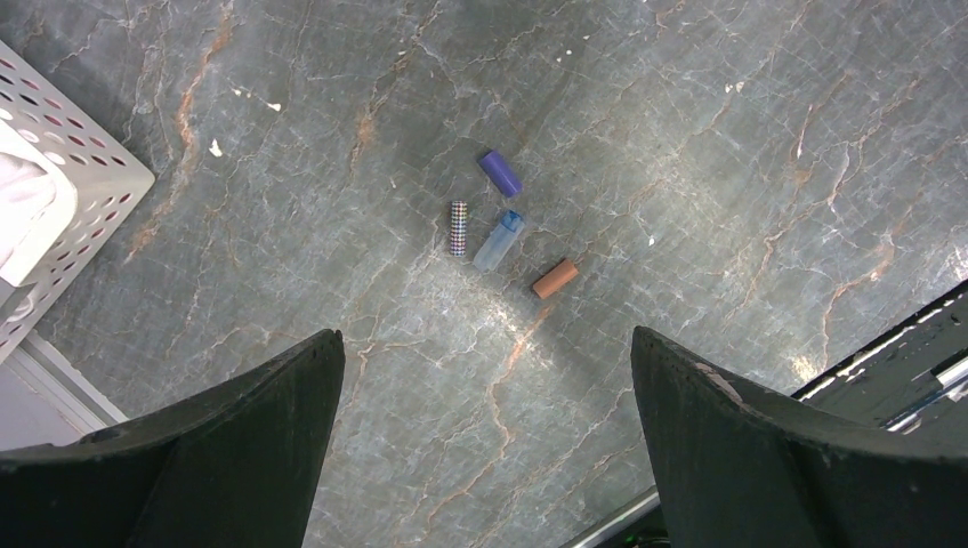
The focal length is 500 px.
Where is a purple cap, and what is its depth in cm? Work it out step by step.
Position in the image: (492, 162)
Endpoints: (486, 155), (515, 193)
Apparent span = sqrt((515 - 486)^2 + (193 - 155)^2) = 48 px
Physical span: about 3.0 cm
Distance = focal length * physical span / apparent span = 500 * 3.0 / 48 = 31.2 cm
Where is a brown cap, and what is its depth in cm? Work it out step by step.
Position in the image: (563, 273)
Endpoints: (538, 293), (574, 264)
Apparent span = sqrt((574 - 538)^2 + (293 - 264)^2) = 46 px
Physical span: about 3.0 cm
Distance = focal length * physical span / apparent span = 500 * 3.0 / 46 = 32.6 cm
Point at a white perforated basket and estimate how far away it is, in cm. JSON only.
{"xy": [51, 136], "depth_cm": 25.6}
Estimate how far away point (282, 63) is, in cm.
30.0
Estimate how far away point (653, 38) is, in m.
0.302
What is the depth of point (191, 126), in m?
0.307
